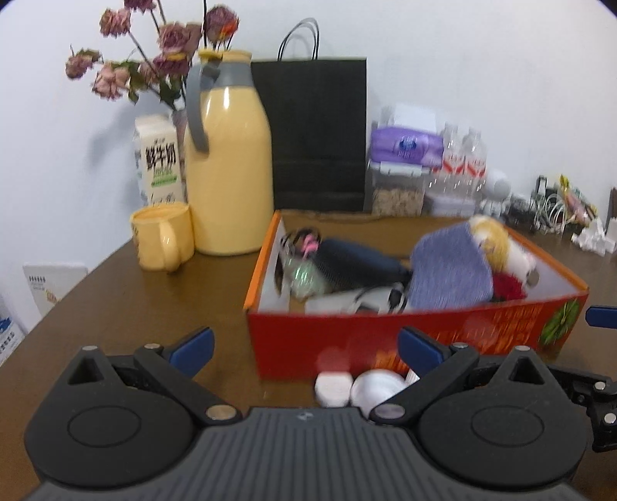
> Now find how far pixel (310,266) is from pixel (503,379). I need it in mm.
About 237 mm, straight-line.
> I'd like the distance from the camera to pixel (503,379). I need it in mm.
Depth: 65 mm.
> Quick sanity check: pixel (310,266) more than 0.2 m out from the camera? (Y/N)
Y
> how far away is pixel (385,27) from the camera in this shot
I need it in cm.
The depth is 47.8 cm.
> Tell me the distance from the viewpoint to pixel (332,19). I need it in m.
Depth: 0.475 m.
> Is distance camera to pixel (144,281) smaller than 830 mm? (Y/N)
Y
